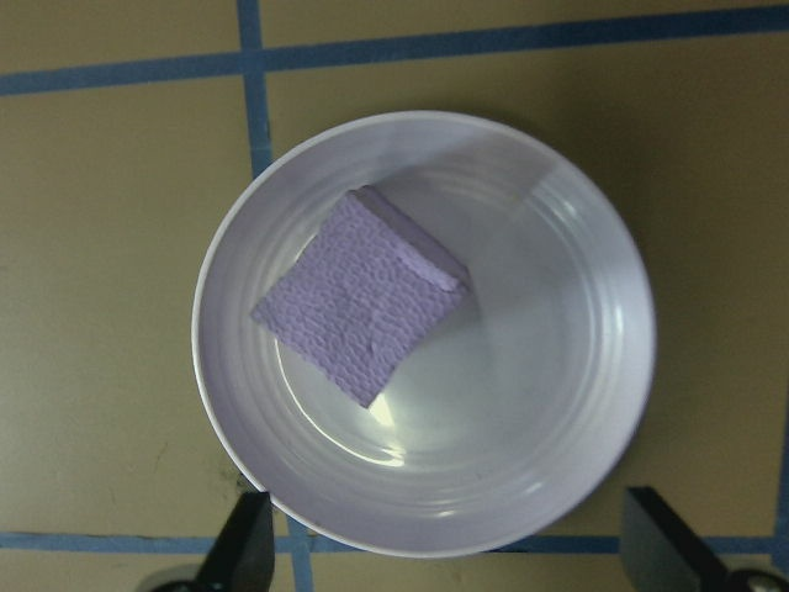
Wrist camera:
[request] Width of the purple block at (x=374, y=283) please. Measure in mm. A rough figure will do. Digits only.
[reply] 63
